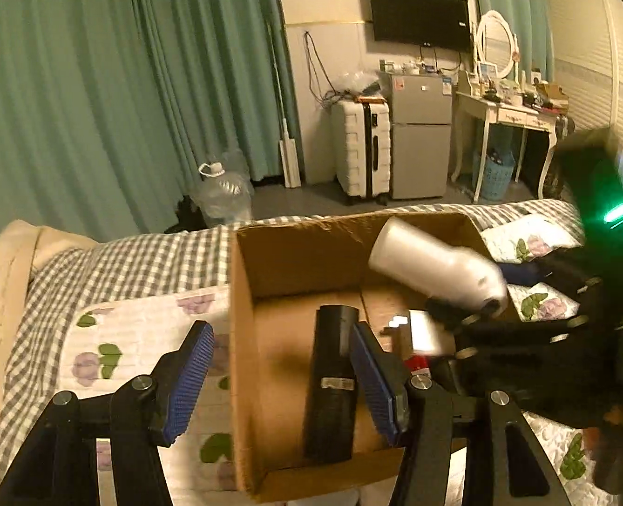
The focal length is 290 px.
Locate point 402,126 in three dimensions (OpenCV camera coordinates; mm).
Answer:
(534, -711, 1461)

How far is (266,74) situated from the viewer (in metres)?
1.633

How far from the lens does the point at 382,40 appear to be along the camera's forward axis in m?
1.412

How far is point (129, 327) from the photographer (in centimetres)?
27.1

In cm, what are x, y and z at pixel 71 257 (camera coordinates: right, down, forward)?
(-45.9, 0.8, 41.2)

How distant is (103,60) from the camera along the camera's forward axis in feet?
2.985

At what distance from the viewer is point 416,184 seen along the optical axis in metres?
1.698

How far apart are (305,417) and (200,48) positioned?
2072mm

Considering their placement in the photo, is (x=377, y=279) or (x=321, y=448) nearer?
(x=321, y=448)

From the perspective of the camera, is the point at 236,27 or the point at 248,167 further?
the point at 248,167

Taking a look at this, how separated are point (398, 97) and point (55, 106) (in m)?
1.649

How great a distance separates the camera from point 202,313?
0.292 metres

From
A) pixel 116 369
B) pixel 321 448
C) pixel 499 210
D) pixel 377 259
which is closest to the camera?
pixel 377 259

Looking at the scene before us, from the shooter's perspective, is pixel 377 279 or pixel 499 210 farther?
pixel 499 210

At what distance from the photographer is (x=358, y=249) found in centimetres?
25.6

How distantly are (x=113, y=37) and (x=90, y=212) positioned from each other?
1032 millimetres

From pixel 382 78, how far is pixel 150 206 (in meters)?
1.529

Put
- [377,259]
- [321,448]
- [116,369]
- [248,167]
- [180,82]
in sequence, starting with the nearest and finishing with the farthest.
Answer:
[377,259] < [321,448] < [116,369] < [180,82] < [248,167]

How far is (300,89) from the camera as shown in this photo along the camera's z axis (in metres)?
1.670

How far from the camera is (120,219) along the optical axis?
116.6 centimetres

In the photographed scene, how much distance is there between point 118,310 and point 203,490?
232 mm

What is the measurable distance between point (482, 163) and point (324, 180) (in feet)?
3.761

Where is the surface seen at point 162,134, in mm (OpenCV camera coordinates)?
(-983, -808, 1629)
